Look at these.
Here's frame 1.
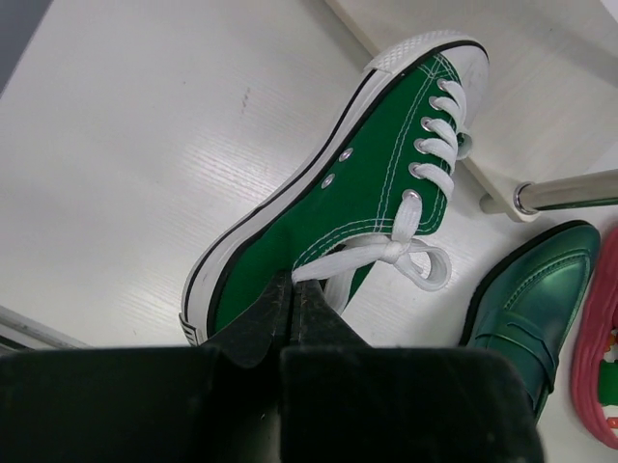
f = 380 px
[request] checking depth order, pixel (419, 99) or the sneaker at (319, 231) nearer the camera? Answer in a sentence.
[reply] In the depth comparison of pixel (419, 99) and the sneaker at (319, 231), the closer one is the sneaker at (319, 231).
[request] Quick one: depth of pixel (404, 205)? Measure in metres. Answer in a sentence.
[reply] From the viewpoint of this photo, pixel (404, 205) is 0.161 m away.
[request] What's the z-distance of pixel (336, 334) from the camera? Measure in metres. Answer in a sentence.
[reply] The camera sees pixel (336, 334) at a depth of 0.084 m.
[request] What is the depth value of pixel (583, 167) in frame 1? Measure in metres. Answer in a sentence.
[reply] The camera sees pixel (583, 167) in frame 1 at a depth of 0.352 m.
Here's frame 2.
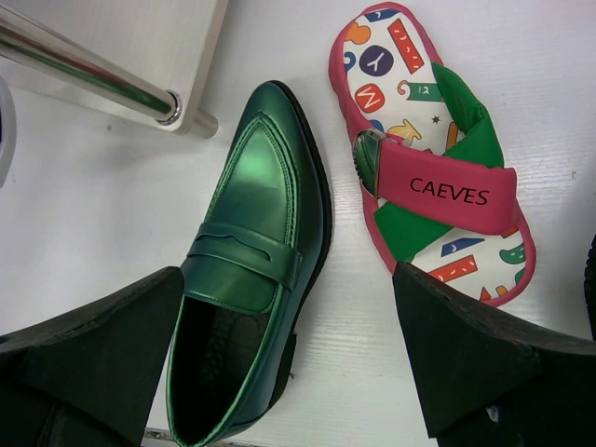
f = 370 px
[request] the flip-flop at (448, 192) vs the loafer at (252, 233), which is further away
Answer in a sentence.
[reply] As for the flip-flop at (448, 192) and the loafer at (252, 233), the farther away is the loafer.
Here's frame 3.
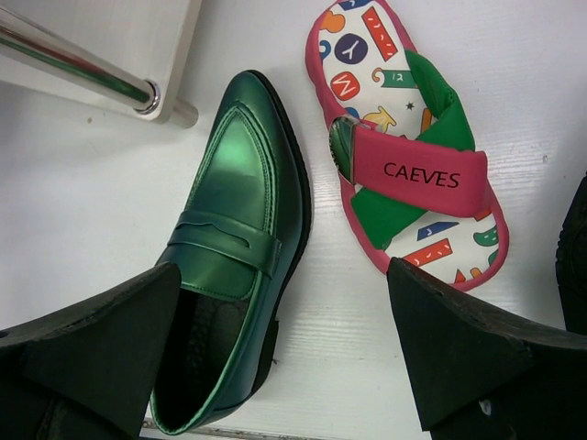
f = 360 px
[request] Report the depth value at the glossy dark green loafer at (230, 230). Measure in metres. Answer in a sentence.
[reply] The glossy dark green loafer at (230, 230) has a depth from the camera of 0.282 m.
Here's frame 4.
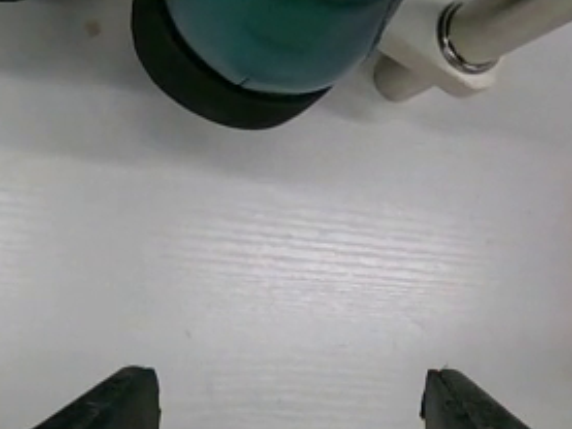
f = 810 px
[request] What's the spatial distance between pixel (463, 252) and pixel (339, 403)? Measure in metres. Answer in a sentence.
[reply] The Euclidean distance from pixel (463, 252) to pixel (339, 403) measures 0.097 m.
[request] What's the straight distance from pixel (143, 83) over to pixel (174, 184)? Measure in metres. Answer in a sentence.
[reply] Going straight from pixel (143, 83) to pixel (174, 184) covers 0.044 m.
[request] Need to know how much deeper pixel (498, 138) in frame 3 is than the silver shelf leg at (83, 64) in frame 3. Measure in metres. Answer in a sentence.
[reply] The difference in camera distance, pixel (498, 138) in frame 3 minus the silver shelf leg at (83, 64) in frame 3, is 0.054 m.
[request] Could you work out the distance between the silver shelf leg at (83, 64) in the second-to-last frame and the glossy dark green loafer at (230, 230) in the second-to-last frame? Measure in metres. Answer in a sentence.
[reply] The distance separating the silver shelf leg at (83, 64) in the second-to-last frame and the glossy dark green loafer at (230, 230) in the second-to-last frame is roughly 0.150 m.
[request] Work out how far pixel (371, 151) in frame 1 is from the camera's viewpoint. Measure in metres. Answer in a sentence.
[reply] Pixel (371, 151) in frame 1 appears at a camera distance of 0.177 m.
